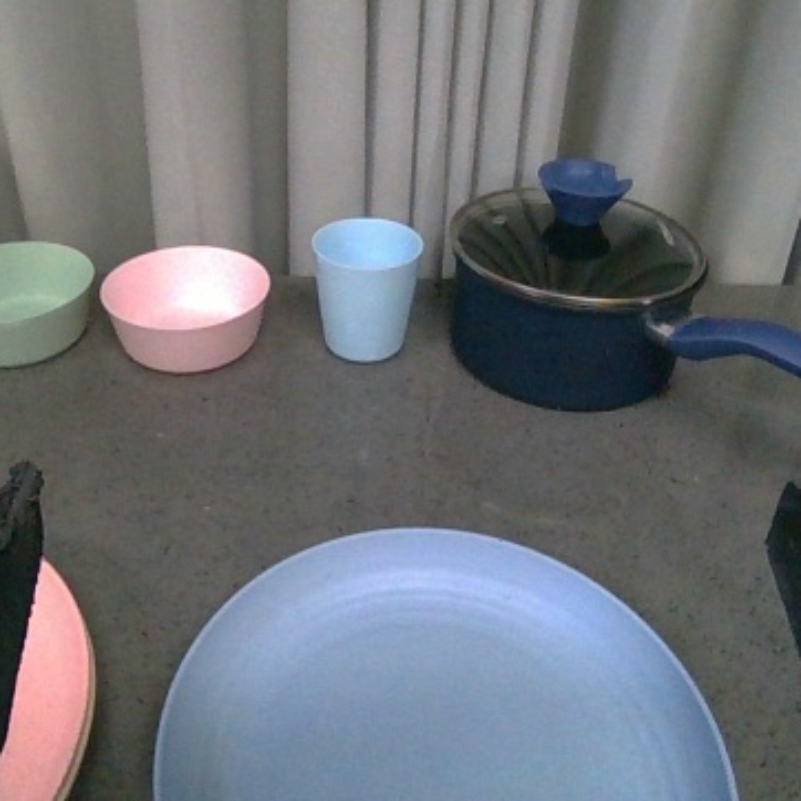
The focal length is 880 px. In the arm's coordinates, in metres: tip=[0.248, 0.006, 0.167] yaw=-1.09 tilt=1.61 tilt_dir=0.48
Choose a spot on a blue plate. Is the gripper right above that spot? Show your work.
Blue plate: pixel (439, 684)
Where the gripper would land: below the picture
Gap right in the picture ≈ 0.035 m
Gap up in the picture ≈ 0.190 m
Picture right, in the arm's axes = (cos(yaw), sin(yaw)) = (cos(-1.09), sin(-1.09)) = (0.462, -0.887)
Picture up, in the arm's axes = (-sin(yaw), cos(yaw)) = (0.887, 0.462)
Move = gap right × picture right + gap up × picture up = 0.035 × (0.462, -0.887) + 0.190 × (0.887, 0.462) = (0.185, 0.057) m
Target = tip + move = (0.248, 0.006) + (0.185, 0.057) = (0.433, 0.063) m
Length of the move = √(0.185² + 0.057²) = 0.194 m
Lined up (within 0.02 m)? 0.194 ≥ 0.02, so no
